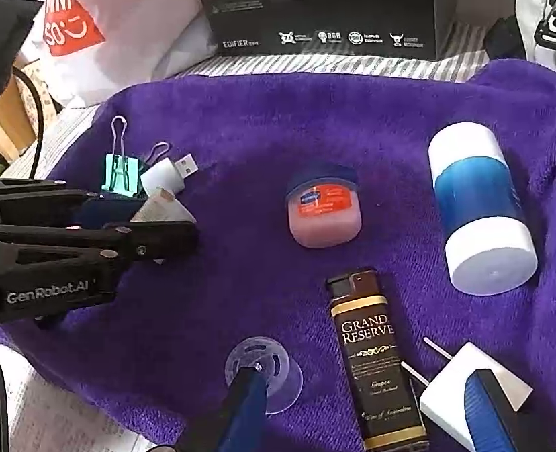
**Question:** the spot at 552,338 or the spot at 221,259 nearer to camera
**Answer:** The spot at 552,338, by the look of it.

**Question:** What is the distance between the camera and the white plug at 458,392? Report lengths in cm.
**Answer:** It's 11.2 centimeters away.

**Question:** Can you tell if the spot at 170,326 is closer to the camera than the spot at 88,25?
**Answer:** yes

